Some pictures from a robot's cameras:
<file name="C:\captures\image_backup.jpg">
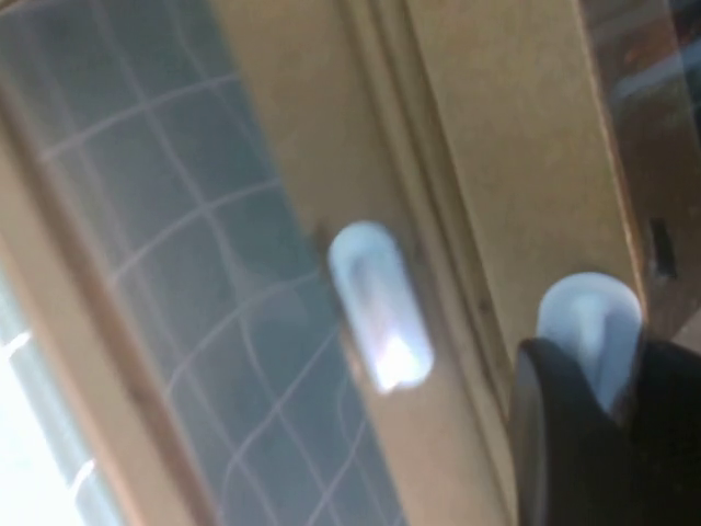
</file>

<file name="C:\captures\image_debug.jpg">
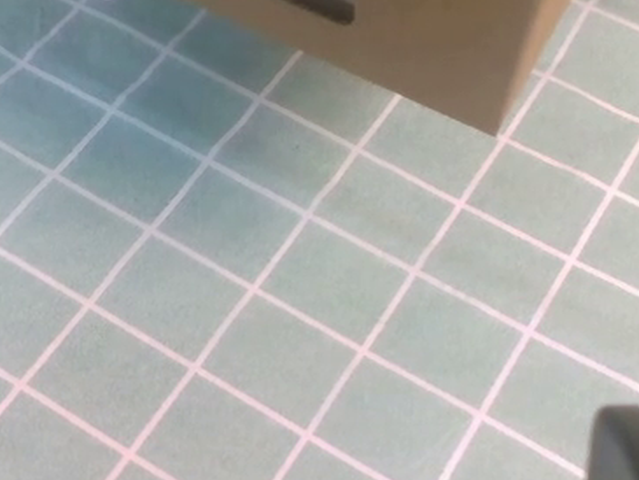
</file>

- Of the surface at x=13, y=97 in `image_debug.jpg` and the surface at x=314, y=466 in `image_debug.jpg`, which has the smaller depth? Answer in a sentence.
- The surface at x=314, y=466 in `image_debug.jpg` is closest.
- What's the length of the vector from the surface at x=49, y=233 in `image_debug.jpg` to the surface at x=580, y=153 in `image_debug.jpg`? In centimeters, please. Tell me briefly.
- About 21.9 centimetres apart.
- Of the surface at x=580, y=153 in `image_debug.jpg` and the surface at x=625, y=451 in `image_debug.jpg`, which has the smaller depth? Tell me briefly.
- Closer: the surface at x=625, y=451 in `image_debug.jpg`
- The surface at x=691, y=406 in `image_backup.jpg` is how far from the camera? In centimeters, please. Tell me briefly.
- 9.3 centimetres, roughly.
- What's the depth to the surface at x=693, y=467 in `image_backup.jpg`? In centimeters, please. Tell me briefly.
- 9.2 centimetres from the camera.
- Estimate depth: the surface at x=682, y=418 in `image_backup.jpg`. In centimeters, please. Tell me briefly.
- Depth: 9.5 centimetres.
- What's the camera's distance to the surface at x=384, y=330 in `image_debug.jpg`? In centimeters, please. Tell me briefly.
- 39.6 centimetres.
